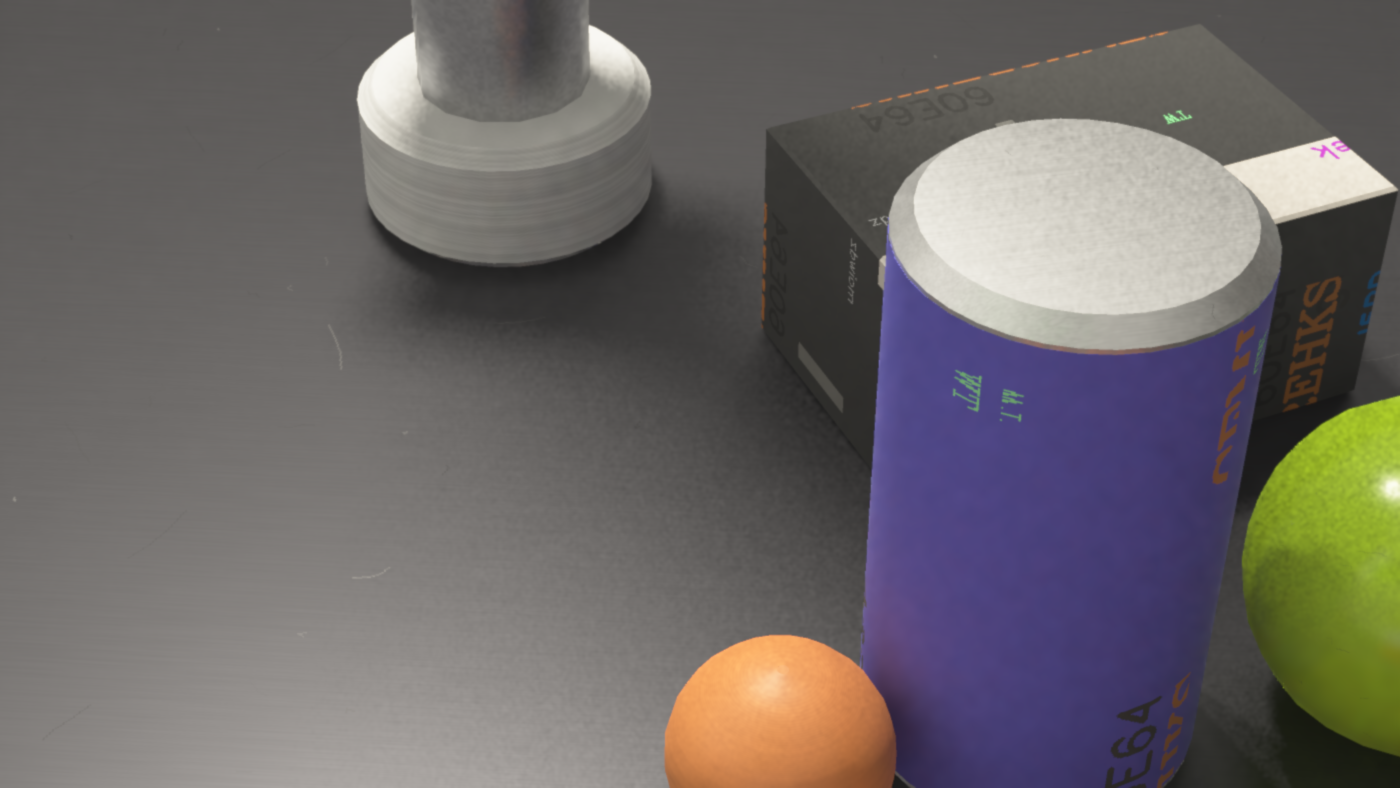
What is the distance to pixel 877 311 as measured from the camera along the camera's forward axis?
519 millimetres

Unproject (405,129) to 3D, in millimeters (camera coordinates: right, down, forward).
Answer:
(-71, -64, 590)

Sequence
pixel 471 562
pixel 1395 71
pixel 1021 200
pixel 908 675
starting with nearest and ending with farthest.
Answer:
pixel 1021 200 → pixel 908 675 → pixel 471 562 → pixel 1395 71

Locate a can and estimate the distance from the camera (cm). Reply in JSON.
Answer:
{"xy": [1059, 451], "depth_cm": 40.1}

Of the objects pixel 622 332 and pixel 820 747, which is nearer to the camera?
pixel 820 747

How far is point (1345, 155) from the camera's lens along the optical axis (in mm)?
542

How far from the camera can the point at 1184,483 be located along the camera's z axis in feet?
1.346

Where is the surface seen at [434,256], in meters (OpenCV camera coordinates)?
(-0.066, -0.034, 0.609)

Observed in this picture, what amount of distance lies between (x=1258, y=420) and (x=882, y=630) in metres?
0.147

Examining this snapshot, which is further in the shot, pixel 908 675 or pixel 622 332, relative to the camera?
pixel 622 332

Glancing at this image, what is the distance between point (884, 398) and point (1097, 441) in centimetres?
4.4

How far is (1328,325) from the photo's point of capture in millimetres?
550

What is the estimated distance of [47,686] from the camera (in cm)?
49.2

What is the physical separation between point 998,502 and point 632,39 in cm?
31.3

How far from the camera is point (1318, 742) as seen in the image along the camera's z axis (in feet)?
1.580

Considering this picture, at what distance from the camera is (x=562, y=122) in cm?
59.3

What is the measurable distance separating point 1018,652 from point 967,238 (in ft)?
0.253

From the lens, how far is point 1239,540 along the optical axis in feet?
1.732
